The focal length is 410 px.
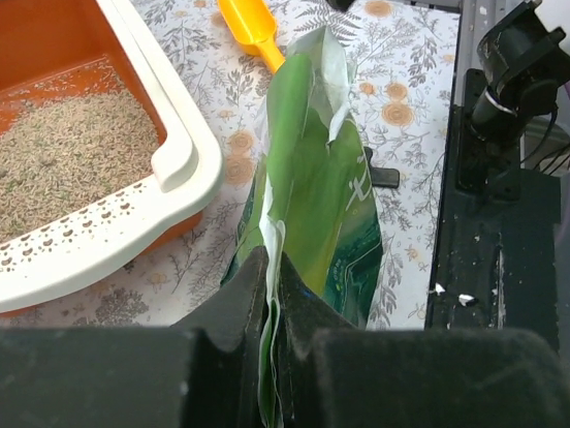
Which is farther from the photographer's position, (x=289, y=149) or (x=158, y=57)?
(x=158, y=57)

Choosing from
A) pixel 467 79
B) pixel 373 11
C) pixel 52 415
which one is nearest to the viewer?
pixel 52 415

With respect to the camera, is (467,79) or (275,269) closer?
(275,269)

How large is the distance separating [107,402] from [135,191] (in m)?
0.325

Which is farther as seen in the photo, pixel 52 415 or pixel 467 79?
pixel 467 79

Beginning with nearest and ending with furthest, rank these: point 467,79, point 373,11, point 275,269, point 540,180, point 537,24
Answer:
point 275,269, point 537,24, point 540,180, point 467,79, point 373,11

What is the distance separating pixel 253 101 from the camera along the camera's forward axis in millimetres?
527

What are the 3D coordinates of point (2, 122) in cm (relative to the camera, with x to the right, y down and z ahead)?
(-35.8, -11.6, 49.7)

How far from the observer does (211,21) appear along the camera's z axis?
0.606 metres

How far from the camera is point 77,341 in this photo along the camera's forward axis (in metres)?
0.032

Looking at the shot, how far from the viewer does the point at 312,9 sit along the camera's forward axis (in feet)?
2.041

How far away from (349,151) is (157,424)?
0.189 meters

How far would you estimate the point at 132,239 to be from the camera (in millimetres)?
309

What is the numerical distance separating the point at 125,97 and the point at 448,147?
41.3cm

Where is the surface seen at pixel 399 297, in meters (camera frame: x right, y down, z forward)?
(0.113, 0.083, 0.406)

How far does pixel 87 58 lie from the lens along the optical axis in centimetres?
54.2

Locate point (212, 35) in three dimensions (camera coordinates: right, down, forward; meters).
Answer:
(-0.107, -0.263, 0.590)

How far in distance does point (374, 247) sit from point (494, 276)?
0.199m

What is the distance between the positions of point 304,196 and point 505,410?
14.2 centimetres

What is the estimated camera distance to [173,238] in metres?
0.419

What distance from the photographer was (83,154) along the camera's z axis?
0.450m

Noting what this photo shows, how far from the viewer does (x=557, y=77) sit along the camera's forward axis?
39.0 centimetres

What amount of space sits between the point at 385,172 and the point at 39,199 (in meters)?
0.382
